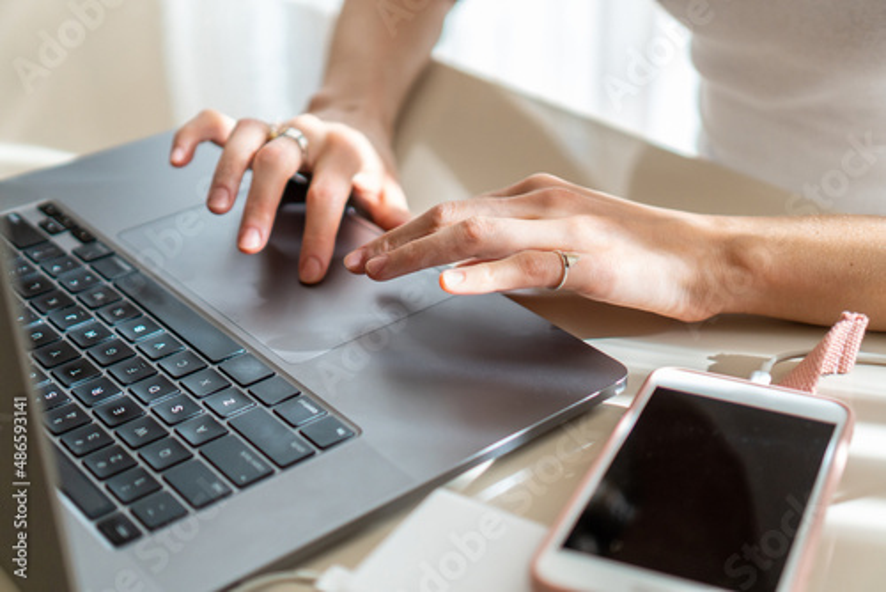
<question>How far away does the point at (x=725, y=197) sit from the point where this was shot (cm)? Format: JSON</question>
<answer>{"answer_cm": 80.0}</answer>
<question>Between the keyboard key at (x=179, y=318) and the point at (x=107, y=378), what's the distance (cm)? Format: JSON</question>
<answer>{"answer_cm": 5.5}</answer>
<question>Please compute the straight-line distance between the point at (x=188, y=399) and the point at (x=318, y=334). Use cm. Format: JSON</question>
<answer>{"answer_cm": 7.6}</answer>
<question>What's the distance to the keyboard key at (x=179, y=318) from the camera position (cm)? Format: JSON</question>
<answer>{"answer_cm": 67.3}</answer>
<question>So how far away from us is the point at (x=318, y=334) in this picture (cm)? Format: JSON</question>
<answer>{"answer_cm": 66.7}</answer>
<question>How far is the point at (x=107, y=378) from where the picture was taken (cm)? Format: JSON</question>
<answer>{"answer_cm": 63.1}</answer>
